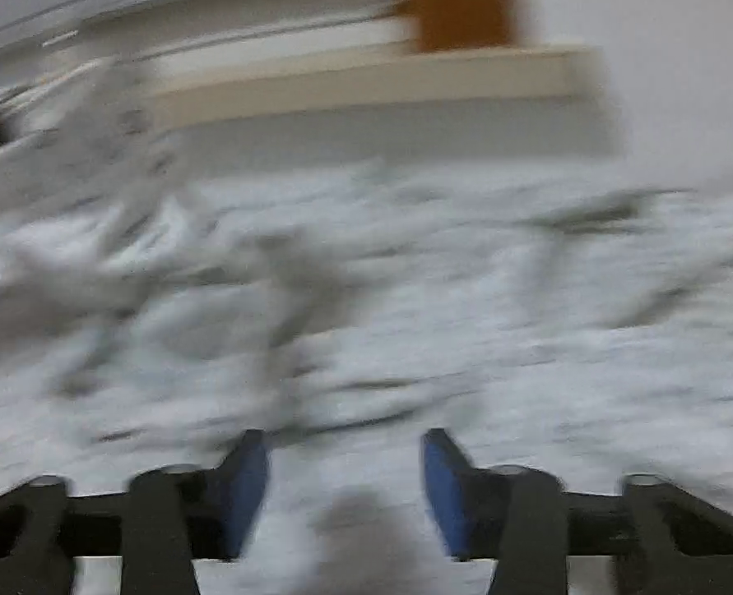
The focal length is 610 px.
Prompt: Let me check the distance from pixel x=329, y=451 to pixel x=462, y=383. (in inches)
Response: 2.4 in

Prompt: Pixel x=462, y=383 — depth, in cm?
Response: 23.9 cm

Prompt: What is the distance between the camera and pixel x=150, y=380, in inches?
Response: 10.8 in

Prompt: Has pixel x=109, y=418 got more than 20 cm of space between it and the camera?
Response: Yes

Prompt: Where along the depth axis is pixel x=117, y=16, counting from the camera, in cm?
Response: 46.6 cm

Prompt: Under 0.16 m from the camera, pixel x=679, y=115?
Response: No

